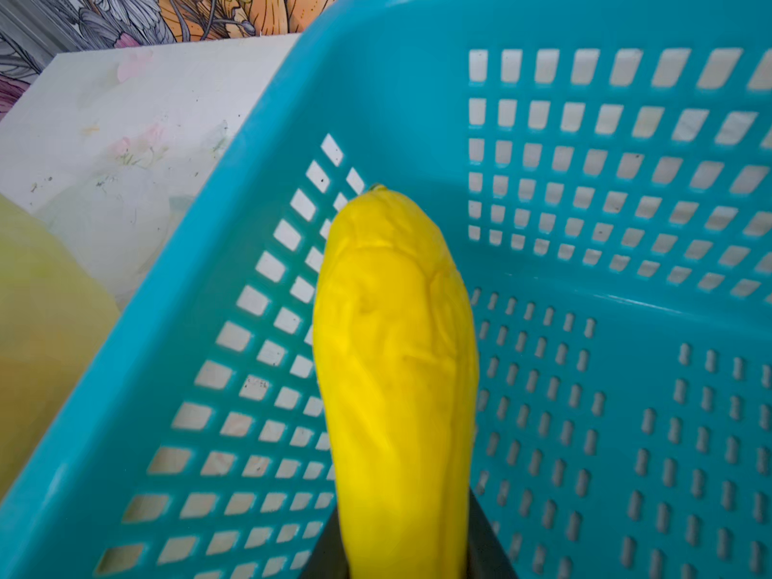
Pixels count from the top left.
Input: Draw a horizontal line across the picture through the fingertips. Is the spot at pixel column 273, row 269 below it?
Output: no
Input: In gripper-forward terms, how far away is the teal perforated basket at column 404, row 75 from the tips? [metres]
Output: 0.069 metres
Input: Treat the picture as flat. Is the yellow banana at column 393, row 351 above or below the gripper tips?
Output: above
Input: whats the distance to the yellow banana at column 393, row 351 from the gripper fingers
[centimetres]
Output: 4.9 centimetres
